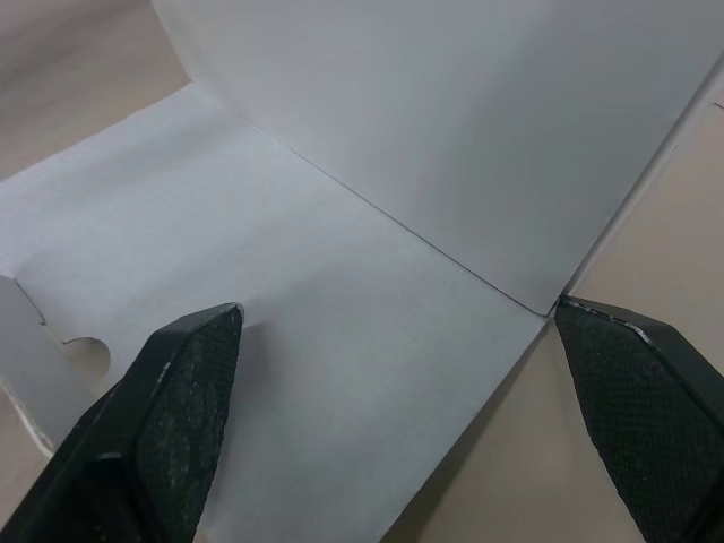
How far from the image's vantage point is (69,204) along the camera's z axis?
13.5cm

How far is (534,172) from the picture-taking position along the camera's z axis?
0.077 m

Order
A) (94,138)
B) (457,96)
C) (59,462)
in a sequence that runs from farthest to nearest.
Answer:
(94,138) → (457,96) → (59,462)

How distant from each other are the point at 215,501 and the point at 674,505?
0.250ft

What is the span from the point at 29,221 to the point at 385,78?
11.6 centimetres

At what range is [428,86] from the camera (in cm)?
8.1

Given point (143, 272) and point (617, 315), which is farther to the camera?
point (143, 272)

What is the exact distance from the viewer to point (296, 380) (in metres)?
0.100

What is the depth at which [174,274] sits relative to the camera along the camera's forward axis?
120 mm

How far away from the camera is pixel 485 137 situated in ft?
0.263

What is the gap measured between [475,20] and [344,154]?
55mm

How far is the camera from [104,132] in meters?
0.155

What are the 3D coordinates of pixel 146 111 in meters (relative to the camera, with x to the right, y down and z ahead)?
(-0.079, -0.058, 0.158)

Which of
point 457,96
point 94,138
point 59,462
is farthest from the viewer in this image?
point 94,138

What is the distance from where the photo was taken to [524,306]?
0.104m

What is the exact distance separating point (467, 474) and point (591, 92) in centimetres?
7.3

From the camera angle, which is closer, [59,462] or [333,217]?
[59,462]

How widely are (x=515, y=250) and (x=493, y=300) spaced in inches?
0.69

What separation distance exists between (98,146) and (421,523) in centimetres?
15.0

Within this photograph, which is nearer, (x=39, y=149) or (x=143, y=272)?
(x=143, y=272)

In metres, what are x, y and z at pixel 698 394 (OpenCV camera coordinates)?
(0.045, 0.016, 0.060)

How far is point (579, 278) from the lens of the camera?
0.292ft

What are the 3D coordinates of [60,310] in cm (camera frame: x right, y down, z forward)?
(-7.9, 0.9, 11.5)
